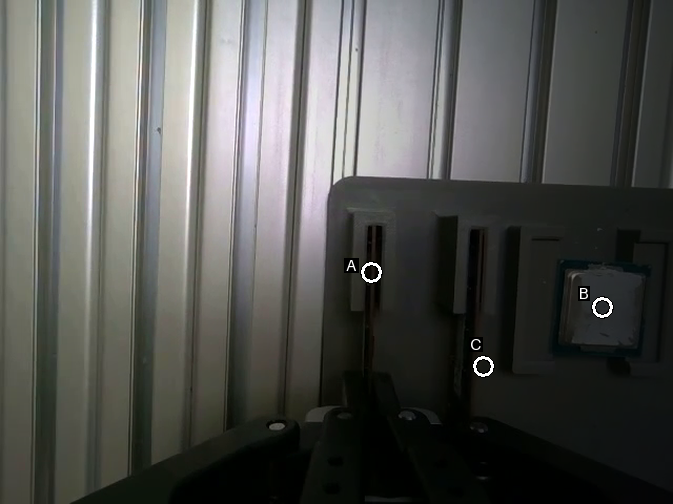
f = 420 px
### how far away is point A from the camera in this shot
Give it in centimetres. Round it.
16 cm

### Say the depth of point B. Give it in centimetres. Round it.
15 cm

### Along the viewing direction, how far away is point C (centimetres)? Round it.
17 cm

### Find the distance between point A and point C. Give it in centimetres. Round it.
6 cm

